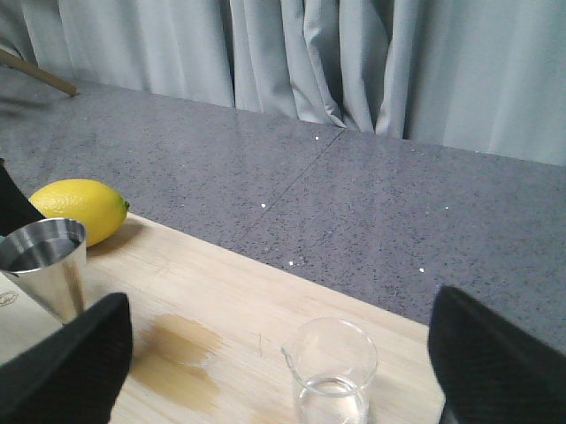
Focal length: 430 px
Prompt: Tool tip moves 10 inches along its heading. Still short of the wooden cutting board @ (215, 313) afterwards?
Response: No

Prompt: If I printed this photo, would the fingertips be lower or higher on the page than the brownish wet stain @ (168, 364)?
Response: Higher

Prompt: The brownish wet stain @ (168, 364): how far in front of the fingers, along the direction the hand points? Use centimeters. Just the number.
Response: 14.9

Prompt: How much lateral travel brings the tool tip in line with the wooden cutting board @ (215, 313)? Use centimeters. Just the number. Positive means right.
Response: -5.4

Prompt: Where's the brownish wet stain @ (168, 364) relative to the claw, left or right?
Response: left

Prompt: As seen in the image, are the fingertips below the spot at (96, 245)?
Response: Yes

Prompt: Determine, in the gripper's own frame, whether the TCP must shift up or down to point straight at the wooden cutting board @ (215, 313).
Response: down

